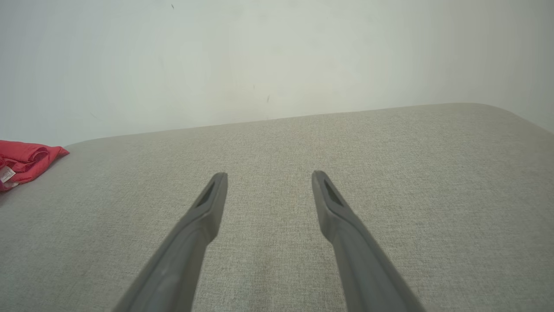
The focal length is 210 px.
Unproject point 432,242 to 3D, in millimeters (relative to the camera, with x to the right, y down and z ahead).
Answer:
(131, 58, 176)

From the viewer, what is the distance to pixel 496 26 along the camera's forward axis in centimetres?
43.7

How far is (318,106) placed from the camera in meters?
0.59

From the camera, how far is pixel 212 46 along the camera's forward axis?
53.6 cm

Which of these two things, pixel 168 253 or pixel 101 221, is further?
pixel 101 221

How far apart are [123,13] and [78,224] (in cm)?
55.2

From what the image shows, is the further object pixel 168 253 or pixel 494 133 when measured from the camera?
pixel 494 133

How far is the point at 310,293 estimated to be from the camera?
161 mm

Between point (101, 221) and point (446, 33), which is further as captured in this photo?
point (446, 33)

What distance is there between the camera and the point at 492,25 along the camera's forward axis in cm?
43.8

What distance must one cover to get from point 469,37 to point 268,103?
49.9cm

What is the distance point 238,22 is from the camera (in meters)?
0.50

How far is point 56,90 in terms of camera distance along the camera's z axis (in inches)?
25.58

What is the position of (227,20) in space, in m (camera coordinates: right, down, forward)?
(-0.118, -0.367, 0.500)

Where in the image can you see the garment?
[24, 162]

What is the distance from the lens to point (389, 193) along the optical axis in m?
0.22

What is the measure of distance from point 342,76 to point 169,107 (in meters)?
0.51
